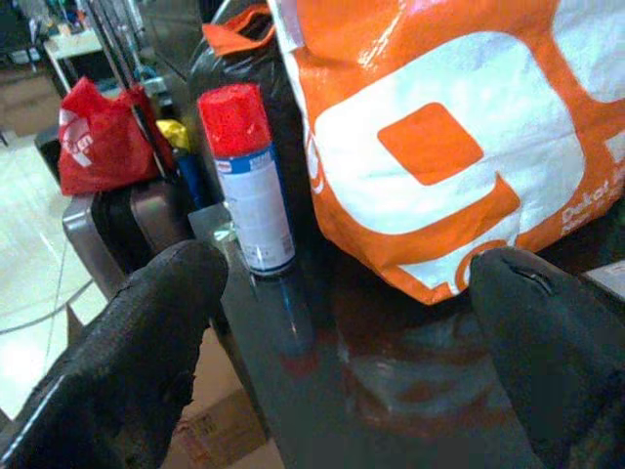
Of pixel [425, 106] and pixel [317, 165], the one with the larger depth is pixel [317, 165].
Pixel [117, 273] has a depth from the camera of 85.5 cm.
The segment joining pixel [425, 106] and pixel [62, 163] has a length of 81.9 cm.
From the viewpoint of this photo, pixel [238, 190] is 37.4 cm away.
